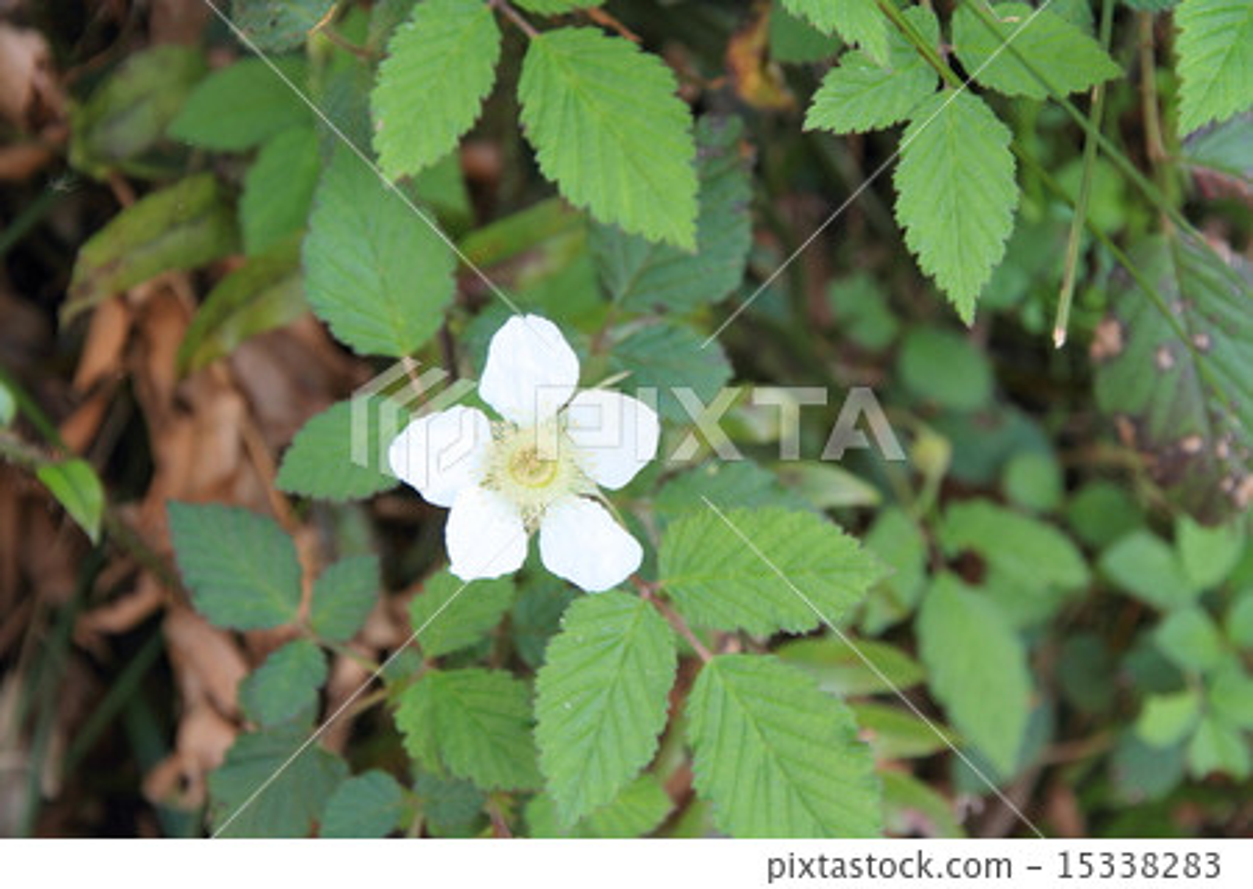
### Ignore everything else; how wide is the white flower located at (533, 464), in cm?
3.8 centimetres

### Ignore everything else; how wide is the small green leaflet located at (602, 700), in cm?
1.9 centimetres

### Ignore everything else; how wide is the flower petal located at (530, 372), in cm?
1.3 centimetres

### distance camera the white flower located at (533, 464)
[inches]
11.6 inches

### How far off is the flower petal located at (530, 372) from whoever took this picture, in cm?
28.4 centimetres

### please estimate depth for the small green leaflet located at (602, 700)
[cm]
27.6 centimetres

